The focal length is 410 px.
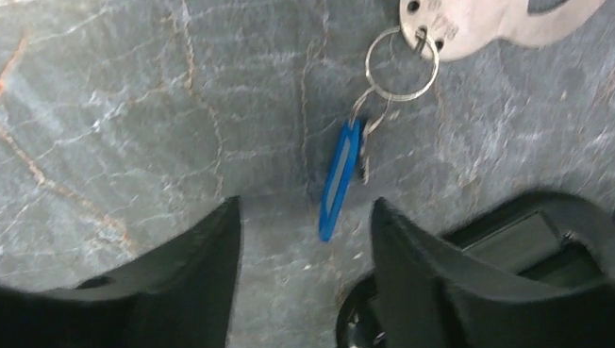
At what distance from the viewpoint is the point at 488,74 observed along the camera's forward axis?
14.5 centimetres

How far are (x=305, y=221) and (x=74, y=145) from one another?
0.087m

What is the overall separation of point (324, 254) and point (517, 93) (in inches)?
4.02

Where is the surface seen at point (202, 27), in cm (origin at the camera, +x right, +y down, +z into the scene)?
(-2.9, -4.1, 11.3)

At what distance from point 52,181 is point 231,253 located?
2.48 inches

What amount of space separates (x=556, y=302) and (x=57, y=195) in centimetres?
14.1

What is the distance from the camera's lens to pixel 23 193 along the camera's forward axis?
0.426 feet

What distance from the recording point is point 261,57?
12.2 cm

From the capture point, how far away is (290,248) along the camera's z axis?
0.175 metres

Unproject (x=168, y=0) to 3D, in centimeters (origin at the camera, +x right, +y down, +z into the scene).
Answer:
(-3.7, -4.6, 10.6)

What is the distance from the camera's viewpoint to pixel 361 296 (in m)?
0.193

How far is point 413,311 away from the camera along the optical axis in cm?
8.5

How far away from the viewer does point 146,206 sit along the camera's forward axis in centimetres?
14.4

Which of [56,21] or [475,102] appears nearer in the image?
[56,21]

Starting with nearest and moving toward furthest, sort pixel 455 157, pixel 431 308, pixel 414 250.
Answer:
pixel 431 308 → pixel 414 250 → pixel 455 157

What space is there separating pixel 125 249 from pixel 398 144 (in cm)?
11.0

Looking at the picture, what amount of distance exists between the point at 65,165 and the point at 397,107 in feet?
0.365

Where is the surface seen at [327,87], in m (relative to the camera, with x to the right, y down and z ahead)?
(0.007, -0.029, 0.133)

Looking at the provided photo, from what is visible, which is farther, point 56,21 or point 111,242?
point 111,242

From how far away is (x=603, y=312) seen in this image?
0.035m

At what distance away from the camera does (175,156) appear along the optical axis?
0.135m

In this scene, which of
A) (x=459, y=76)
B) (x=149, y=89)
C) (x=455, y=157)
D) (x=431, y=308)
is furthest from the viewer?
(x=455, y=157)
